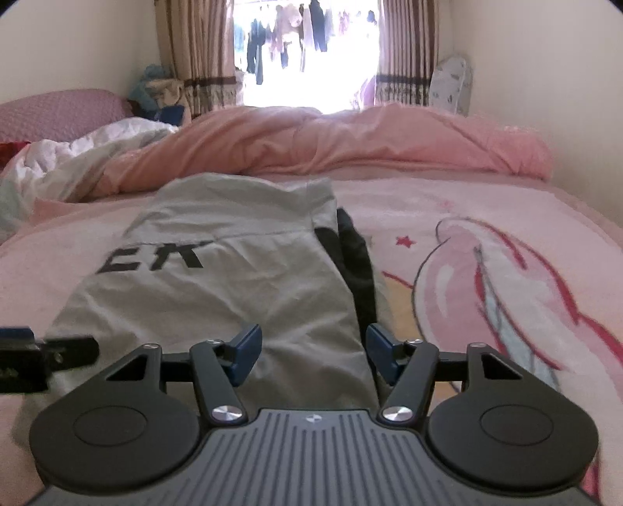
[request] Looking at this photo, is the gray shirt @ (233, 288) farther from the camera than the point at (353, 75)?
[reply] no
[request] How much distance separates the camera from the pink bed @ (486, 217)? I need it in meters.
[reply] approx. 0.415 m
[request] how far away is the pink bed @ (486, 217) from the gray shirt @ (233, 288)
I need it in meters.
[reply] approx. 0.409 m
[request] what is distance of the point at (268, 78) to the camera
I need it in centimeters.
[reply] approx. 286.2 cm
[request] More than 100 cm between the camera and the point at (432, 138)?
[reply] no
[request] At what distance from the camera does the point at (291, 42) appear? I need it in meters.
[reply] approx. 2.490 m
